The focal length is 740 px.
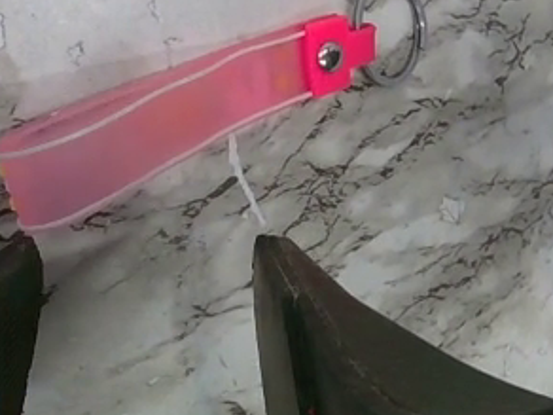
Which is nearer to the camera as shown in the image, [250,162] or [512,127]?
[250,162]

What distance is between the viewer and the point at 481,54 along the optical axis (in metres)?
0.230

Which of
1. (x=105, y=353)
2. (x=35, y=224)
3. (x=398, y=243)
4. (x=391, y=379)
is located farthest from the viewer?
(x=398, y=243)

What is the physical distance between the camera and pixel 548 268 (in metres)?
0.271

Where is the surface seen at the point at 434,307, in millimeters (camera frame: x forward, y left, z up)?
(236, -47, -30)

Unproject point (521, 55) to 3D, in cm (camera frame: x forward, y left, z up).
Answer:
(24.2, -7.6, 4.8)

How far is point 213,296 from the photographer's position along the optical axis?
0.182 m

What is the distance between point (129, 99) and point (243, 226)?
0.048 metres

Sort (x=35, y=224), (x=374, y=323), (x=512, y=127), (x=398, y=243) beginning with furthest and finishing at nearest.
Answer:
(x=512, y=127), (x=398, y=243), (x=35, y=224), (x=374, y=323)

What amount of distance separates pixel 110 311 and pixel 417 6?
11.7 centimetres

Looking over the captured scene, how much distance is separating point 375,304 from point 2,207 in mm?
115

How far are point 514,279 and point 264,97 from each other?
126 millimetres

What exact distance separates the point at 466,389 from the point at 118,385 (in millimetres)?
110

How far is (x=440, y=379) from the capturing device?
8.0 centimetres

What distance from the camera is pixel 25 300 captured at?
0.405 feet

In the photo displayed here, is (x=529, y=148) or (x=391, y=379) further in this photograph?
(x=529, y=148)

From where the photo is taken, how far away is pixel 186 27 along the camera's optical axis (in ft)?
0.539

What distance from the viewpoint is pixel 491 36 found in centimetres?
23.1

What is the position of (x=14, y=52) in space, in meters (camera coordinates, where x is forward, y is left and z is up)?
(0.140, 0.052, 0.031)

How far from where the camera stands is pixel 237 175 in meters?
0.180

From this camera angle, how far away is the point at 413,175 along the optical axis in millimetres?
220

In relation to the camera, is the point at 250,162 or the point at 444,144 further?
the point at 444,144

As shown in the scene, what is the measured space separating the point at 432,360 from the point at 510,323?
18.6cm
